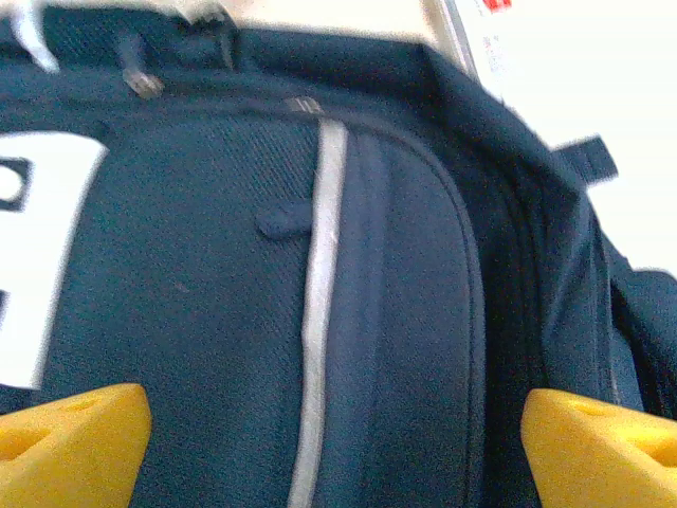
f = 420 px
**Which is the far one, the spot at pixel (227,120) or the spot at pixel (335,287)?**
spot at pixel (227,120)

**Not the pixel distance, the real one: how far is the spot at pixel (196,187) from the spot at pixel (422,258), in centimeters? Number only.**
9.3

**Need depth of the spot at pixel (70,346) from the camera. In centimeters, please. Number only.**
16.0

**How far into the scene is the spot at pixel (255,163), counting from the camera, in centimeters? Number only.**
16.5

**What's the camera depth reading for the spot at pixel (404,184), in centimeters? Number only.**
15.2

